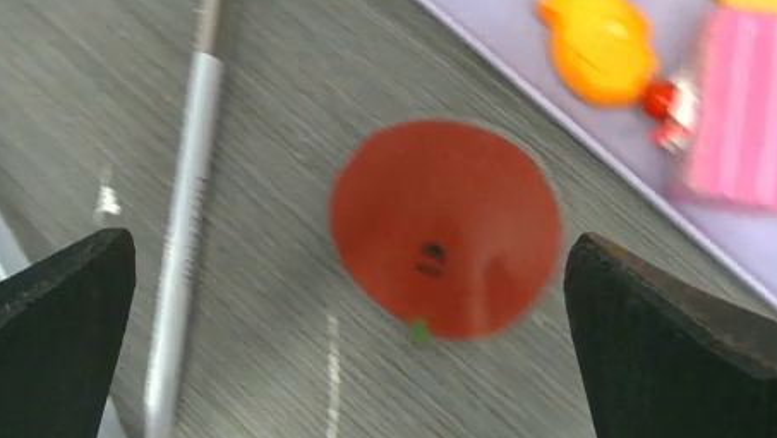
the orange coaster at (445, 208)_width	8.4 cm
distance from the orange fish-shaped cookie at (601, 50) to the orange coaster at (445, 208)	7.8 cm
